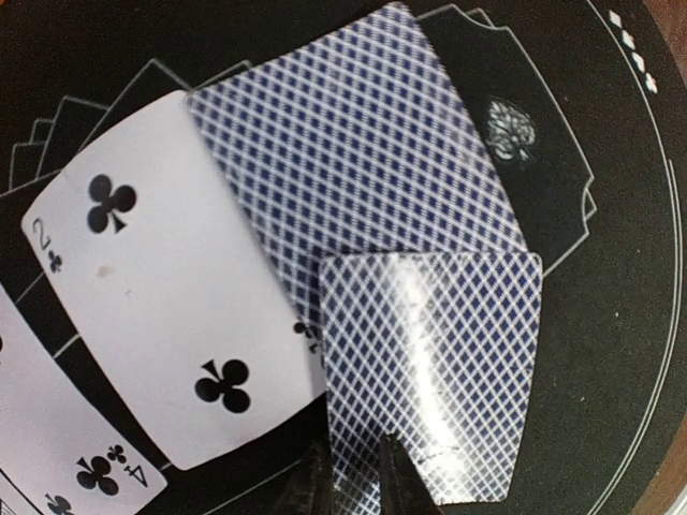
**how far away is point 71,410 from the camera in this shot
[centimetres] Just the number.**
7.7

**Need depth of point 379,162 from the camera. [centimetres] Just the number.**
8.5

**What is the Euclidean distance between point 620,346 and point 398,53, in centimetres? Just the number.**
13.0

